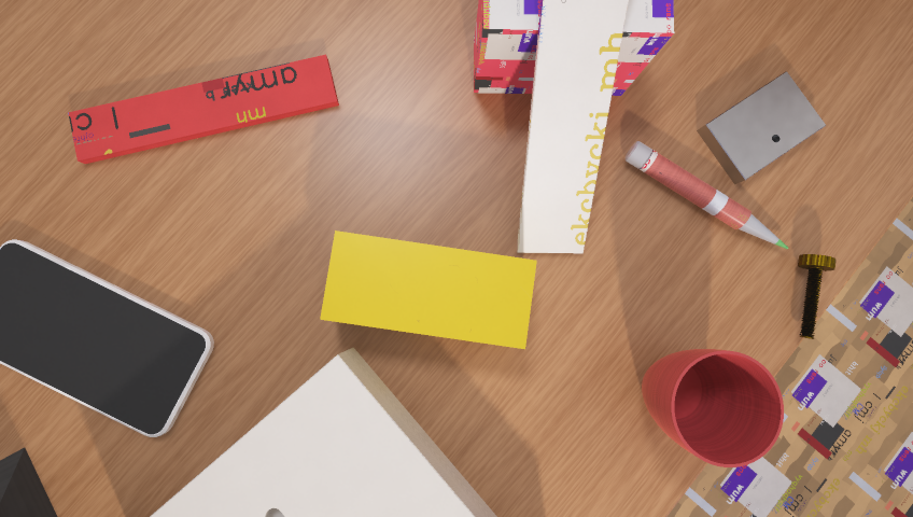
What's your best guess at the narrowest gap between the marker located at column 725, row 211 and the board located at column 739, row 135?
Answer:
13mm.
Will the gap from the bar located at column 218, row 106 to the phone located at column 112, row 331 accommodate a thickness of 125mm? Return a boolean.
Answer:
False
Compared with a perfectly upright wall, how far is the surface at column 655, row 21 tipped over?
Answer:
90°.
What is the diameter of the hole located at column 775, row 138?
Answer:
5mm.
